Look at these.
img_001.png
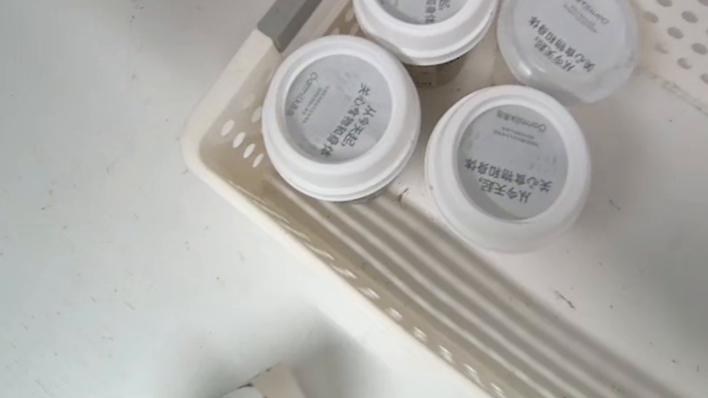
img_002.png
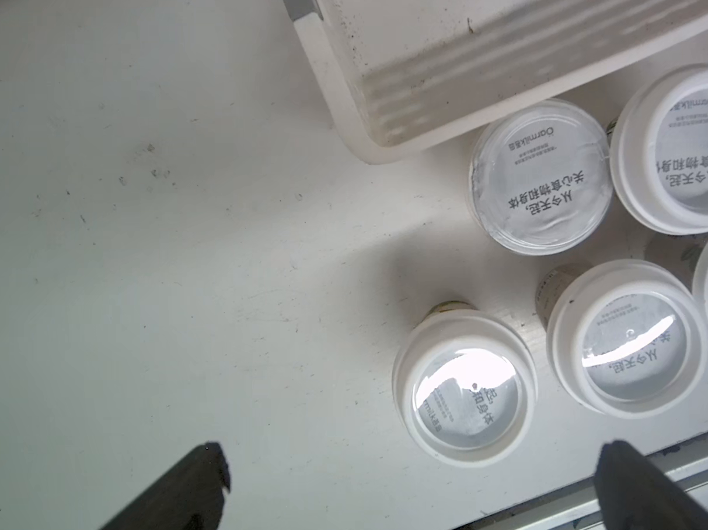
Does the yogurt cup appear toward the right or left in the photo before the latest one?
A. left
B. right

B

